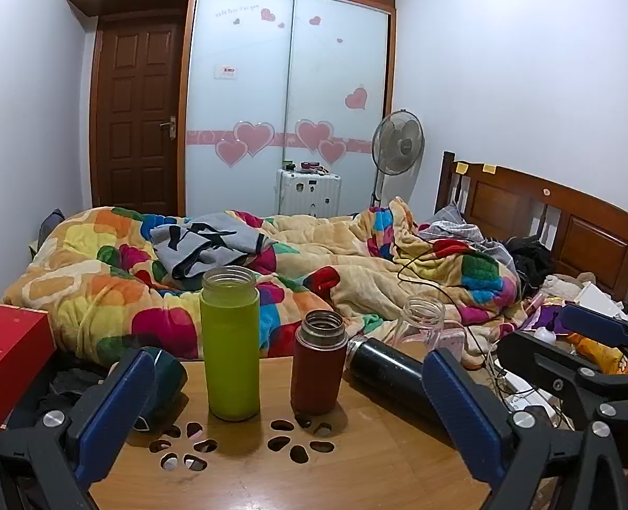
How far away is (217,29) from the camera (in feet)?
5.793

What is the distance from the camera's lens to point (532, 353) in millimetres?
111

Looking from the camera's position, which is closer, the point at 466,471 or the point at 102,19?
the point at 466,471

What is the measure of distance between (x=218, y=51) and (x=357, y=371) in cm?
223.5

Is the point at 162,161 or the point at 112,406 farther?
the point at 162,161

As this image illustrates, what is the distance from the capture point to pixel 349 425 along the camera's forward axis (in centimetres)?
35.7

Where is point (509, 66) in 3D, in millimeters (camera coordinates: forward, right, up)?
(1201, 1017, 956)

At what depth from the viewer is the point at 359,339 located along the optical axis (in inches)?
17.30

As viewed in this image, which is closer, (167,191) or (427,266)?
(427,266)

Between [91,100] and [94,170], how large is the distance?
0.661m

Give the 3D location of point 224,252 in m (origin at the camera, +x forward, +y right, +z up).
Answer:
(0.871, -0.248, 0.007)

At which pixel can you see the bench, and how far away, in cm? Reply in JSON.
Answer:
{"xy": [278, 507], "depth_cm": 23.9}

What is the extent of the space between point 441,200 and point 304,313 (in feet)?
4.766

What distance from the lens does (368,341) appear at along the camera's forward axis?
1.422 feet

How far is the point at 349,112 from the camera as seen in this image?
89.36 inches

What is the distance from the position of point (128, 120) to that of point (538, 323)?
307.6 cm

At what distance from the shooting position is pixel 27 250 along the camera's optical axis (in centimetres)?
139.0

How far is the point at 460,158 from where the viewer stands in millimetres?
1684
